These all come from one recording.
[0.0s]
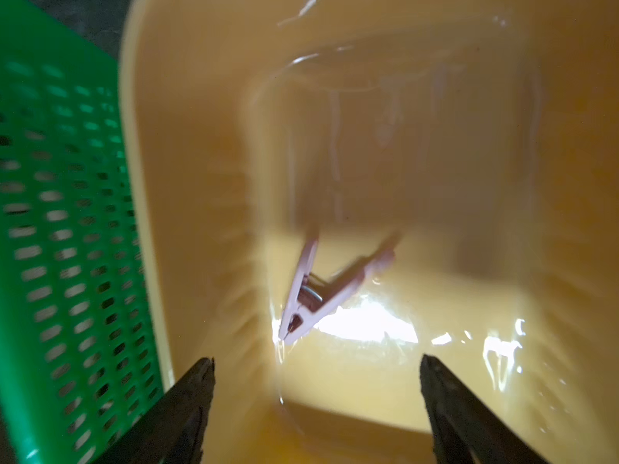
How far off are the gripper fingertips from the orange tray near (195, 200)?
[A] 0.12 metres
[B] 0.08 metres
[B]
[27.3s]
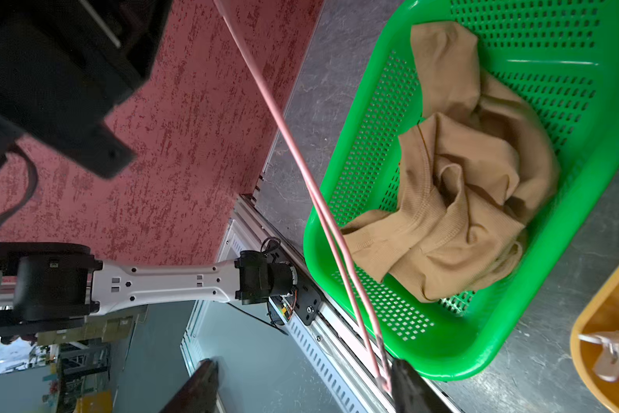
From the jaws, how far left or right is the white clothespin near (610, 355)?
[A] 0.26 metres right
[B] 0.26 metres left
[A]
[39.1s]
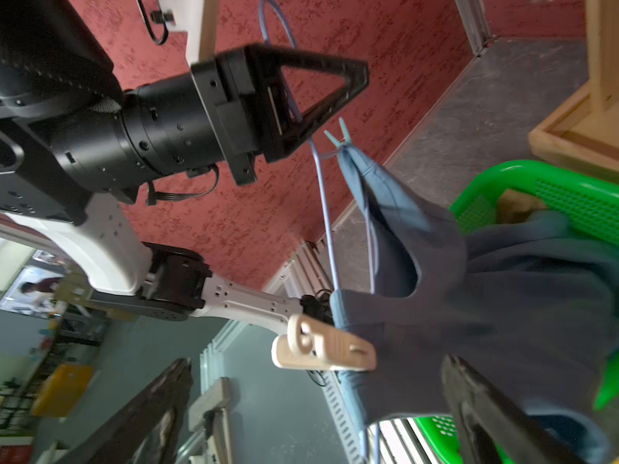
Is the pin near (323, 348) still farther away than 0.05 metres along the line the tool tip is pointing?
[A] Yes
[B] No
[B]
